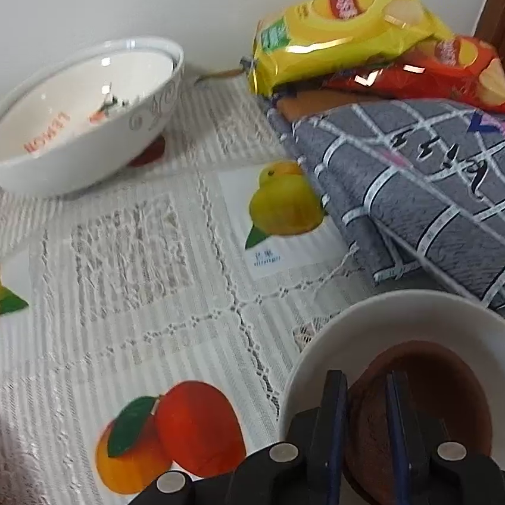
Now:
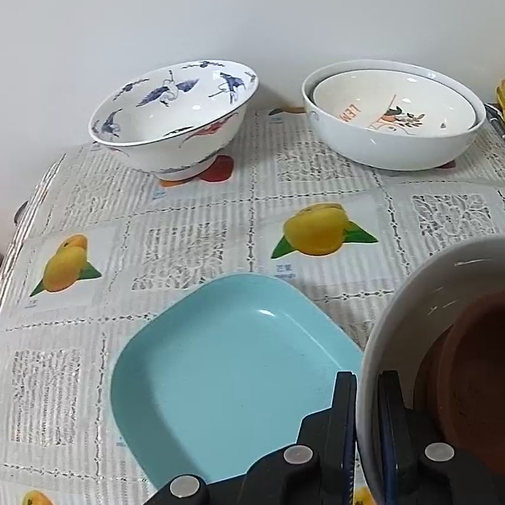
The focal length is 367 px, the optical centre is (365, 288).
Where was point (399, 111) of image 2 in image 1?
[114, 101]
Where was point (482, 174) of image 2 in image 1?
[198, 157]
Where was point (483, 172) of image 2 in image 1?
[200, 154]
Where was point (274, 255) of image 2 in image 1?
out of view
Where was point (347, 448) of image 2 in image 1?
on the gripper
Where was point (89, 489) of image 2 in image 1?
out of view
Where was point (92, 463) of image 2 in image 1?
out of view
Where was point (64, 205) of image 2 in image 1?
out of view
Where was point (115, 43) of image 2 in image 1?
out of view
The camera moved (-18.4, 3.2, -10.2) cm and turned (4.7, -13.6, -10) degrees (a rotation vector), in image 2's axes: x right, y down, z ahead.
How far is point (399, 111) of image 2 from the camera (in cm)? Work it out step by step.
Same point in image 1: (114, 101)
Lens distortion: too large to triangulate
Depth ≈ 41.9 cm
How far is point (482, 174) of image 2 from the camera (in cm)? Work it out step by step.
Same point in image 1: (198, 157)
Lens distortion: too large to triangulate
Depth ≈ 38.9 cm
